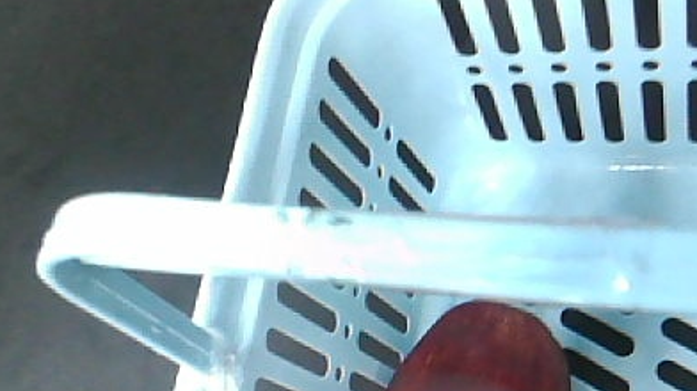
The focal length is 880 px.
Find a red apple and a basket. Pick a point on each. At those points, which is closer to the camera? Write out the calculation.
Red apple: pixel (496, 343), depth ~ 30.6 cm
Basket: pixel (632, 119), depth ~ 35.3 cm
Comparison: 30.6 < 35.3
Closer to the camera: red apple
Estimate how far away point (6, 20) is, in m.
0.581
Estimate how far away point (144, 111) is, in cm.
51.4
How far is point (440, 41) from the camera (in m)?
0.320
